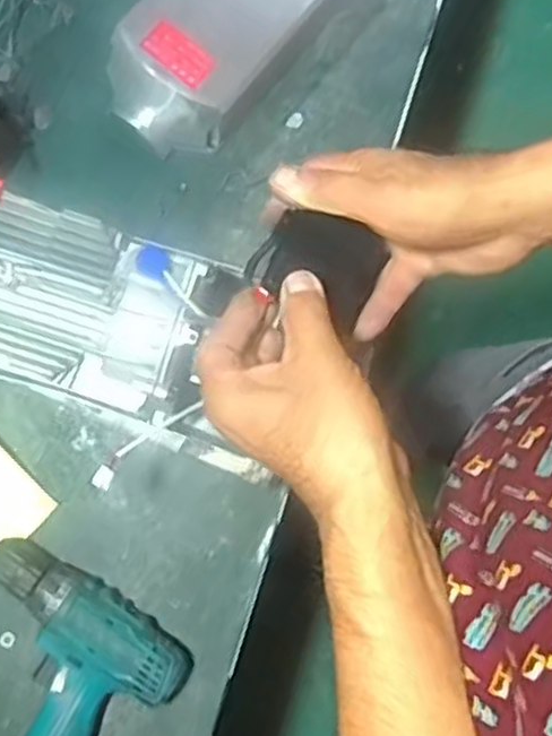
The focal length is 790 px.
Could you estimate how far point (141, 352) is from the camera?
544 millimetres

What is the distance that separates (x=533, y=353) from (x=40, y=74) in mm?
524

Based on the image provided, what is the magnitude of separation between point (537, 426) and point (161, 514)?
40.4cm

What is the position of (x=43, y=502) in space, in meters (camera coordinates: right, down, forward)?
(-0.208, 0.117, 0.697)

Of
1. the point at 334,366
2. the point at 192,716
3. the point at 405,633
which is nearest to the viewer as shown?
the point at 405,633

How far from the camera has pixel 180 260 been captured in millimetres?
552

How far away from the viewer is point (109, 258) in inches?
21.85

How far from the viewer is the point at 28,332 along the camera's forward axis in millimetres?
540

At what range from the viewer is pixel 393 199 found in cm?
40.9

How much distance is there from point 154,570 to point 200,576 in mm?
41

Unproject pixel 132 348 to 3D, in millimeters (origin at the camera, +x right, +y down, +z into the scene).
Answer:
(-101, -15, 545)

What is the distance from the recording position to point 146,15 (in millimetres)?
679

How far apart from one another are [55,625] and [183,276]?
0.320 meters

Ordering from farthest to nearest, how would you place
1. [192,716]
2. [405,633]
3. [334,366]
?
[192,716]
[334,366]
[405,633]

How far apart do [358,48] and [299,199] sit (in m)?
0.416

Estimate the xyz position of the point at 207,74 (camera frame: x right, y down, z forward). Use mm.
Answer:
(-62, -264, 678)

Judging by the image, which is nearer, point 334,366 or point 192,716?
point 334,366

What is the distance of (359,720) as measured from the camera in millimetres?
353

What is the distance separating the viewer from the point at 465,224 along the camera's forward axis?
0.404 meters

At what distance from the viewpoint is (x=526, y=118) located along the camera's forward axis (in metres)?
1.561

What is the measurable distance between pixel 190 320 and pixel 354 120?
32.2 centimetres
